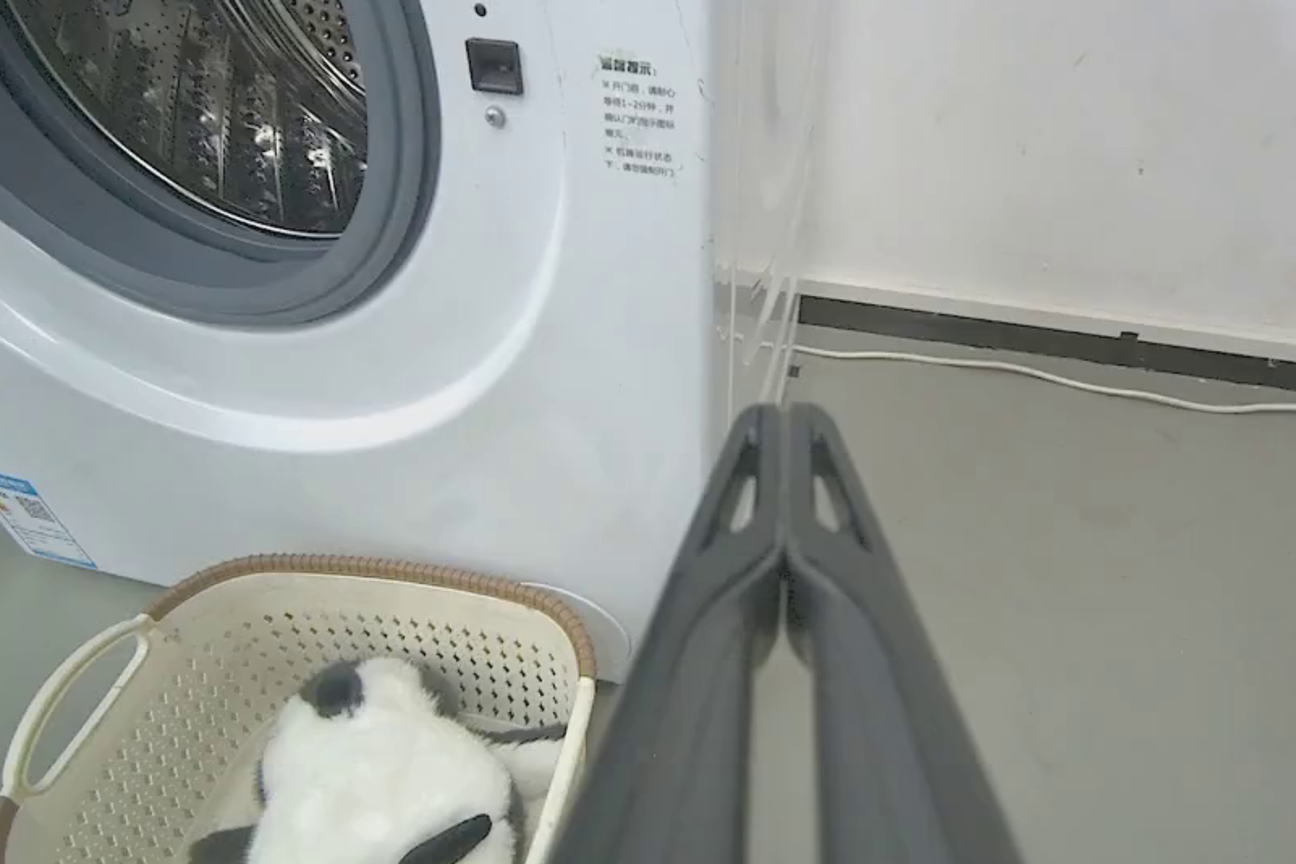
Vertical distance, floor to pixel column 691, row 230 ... 42.6 centimetres
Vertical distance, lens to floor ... 59.9 centimetres
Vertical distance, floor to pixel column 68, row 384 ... 25.9 centimetres
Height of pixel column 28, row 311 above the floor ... 29.8 centimetres
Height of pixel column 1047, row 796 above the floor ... 0.0 centimetres
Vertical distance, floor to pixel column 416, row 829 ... 12.8 centimetres
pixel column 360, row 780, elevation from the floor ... 13.3 centimetres
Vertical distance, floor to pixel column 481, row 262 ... 38.1 centimetres
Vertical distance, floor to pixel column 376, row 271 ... 36.7 centimetres
